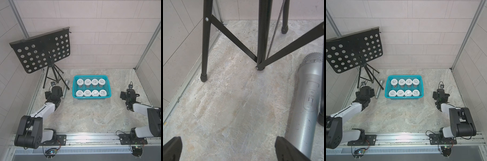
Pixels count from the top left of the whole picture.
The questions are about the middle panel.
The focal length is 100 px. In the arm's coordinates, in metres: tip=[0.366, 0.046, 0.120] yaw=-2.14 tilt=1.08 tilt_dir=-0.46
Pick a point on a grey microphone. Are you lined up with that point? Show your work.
Grey microphone: at (307, 97)
Going straight down, the gripper lands at: (241, 147)
Offset right in the picture ≈ 0.121 m
Offset up in the picture ≈ 0.063 m
Picture right, in the arm's axes = (cos(yaw), sin(yaw)) = (cos(-2.14), sin(-2.14)) = (-0.539, -0.842)
Picture up, in the arm's axes = (-sin(yaw), cos(yaw)) = (0.842, -0.539)
Move = offset right * picture right + offset up * picture up = 0.121 * (-0.539, -0.842) + 0.063 * (0.842, -0.539) = (-0.012, -0.136) m
Goal = tip + move = (0.366, 0.046) + (-0.012, -0.136) = (0.354, -0.090) m
Distance to move = sqrt((-0.012)^2 + (-0.136)^2) = 0.137 m
Lined up (within 0.02 m)? 0.137 >= 0.02, so no
